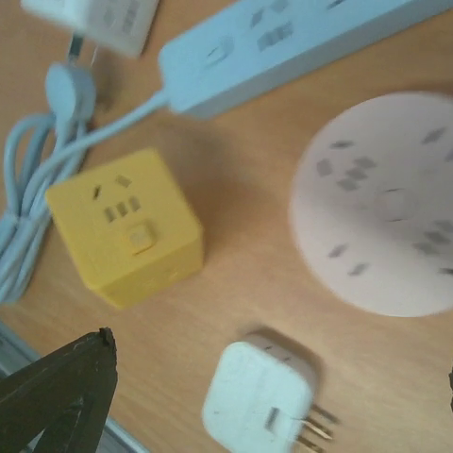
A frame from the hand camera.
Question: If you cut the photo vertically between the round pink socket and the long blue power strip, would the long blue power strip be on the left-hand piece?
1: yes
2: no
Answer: 1

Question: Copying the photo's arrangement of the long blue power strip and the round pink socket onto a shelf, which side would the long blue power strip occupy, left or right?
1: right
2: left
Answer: 2

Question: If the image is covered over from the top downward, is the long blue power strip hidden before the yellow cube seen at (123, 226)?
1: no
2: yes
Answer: 2

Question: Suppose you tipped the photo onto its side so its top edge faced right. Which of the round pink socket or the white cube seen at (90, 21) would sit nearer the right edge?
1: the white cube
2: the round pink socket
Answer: 1

